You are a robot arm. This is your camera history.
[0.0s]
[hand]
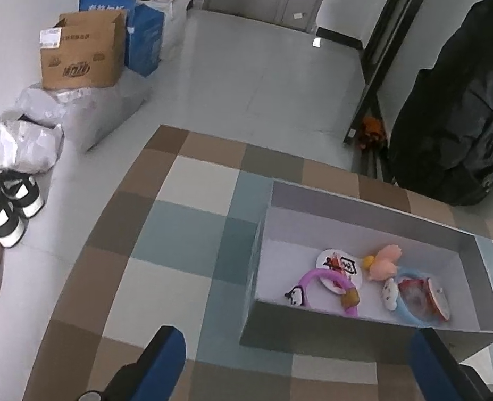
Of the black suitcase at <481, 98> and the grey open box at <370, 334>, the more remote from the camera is the black suitcase.
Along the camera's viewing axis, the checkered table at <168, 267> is 23.3 cm out.
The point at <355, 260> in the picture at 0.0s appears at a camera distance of 26.5 cm.
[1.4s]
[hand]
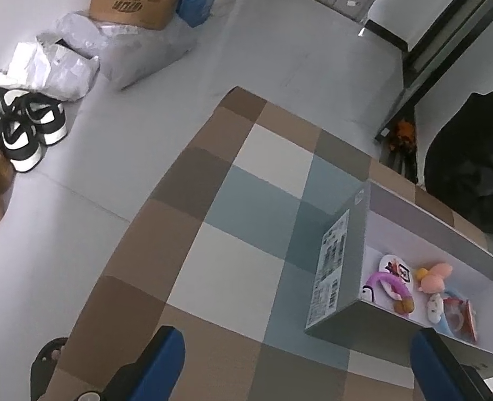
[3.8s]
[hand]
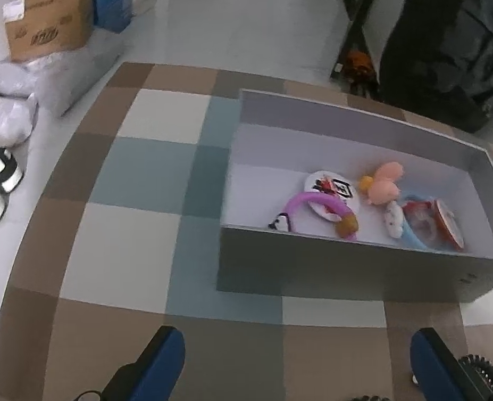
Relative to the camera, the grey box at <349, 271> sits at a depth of 14.9 cm.
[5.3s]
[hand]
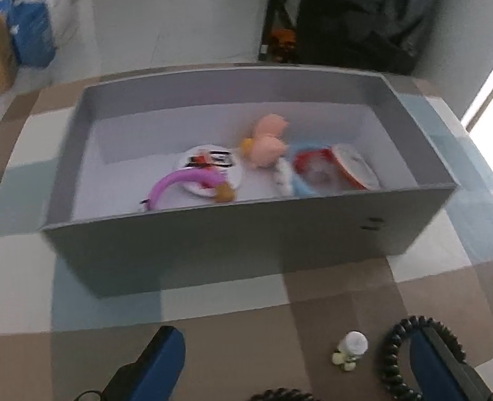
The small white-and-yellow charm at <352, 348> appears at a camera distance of 13.4 cm.
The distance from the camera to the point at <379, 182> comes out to 20.2 cm.
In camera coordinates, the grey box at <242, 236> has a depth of 13.2 cm.
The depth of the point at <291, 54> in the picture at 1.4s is 137.6 cm.
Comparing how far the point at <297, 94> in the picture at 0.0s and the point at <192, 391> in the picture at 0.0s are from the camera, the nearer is the point at <192, 391> in the picture at 0.0s.
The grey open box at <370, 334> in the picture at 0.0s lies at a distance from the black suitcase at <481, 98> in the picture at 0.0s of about 43.6 cm.
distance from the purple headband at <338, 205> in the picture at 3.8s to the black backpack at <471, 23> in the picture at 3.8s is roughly 39.3 cm
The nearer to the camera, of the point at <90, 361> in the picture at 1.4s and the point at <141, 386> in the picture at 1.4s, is the point at <141, 386> in the picture at 1.4s.
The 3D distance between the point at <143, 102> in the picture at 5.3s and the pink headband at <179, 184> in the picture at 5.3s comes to 5.5 cm.
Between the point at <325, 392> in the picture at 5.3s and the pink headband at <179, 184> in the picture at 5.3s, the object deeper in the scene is the pink headband at <179, 184> in the picture at 5.3s.
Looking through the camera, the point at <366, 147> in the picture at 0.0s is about 113.6 cm away.
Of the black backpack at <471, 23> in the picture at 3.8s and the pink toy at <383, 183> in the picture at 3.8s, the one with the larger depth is the black backpack.
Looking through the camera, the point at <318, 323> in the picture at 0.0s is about 16.7 cm away.
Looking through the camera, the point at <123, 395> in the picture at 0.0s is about 6.8 cm away.
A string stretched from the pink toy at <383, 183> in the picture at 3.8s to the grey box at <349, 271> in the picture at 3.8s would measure 9.0 cm.
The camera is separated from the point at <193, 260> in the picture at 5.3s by 14.1 cm.
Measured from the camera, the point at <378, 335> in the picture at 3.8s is 16.7 cm away.
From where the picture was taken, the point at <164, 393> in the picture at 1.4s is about 8.6 cm away.
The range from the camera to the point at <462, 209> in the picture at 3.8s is 21.5 cm.
